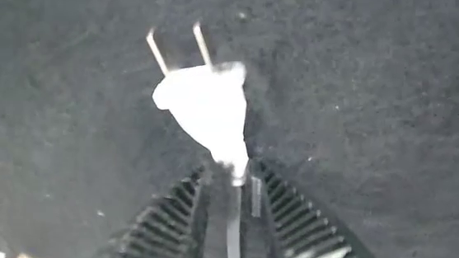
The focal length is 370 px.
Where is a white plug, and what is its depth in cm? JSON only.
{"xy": [203, 97], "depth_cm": 10.2}
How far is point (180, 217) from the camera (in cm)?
9.6
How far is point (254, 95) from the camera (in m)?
0.106
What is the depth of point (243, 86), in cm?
10.5
